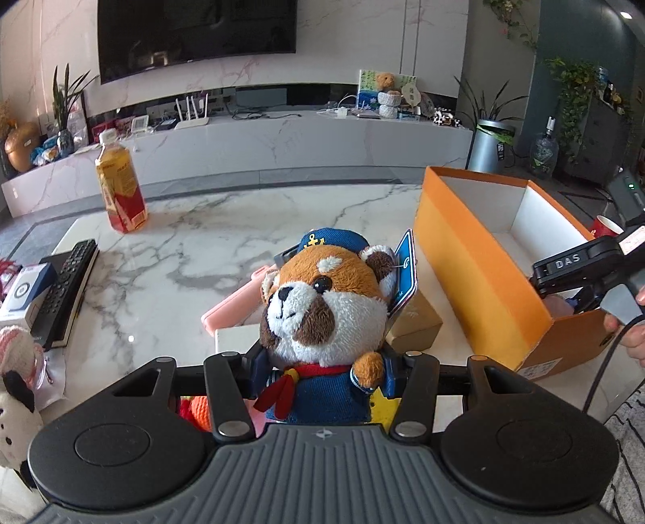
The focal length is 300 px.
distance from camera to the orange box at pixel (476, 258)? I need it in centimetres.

The depth is 28.0 centimetres.

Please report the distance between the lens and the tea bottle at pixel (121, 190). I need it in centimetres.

It's about 39.6 centimetres away.

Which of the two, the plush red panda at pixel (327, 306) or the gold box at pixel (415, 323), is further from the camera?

The gold box, I'd say.

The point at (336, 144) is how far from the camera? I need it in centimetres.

I'd estimate 162.5 centimetres.

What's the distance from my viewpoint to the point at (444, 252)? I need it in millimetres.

Maybe 353 millimetres.

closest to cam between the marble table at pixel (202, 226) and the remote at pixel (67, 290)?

The remote is closer.

